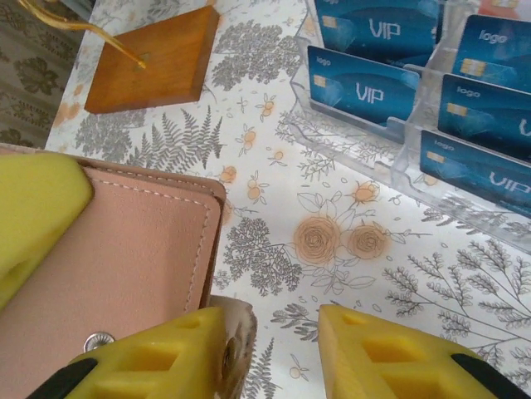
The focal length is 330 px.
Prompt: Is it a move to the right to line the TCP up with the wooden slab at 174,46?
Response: No.

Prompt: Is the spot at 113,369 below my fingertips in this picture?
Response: Yes.

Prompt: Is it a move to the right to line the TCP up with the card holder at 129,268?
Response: No.

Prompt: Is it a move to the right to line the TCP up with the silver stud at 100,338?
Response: No.

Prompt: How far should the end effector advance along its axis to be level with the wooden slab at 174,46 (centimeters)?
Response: 37.8 centimeters.

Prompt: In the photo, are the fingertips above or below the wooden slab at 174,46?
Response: Below.

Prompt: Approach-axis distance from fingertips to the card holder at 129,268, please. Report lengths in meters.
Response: 0.006 meters.

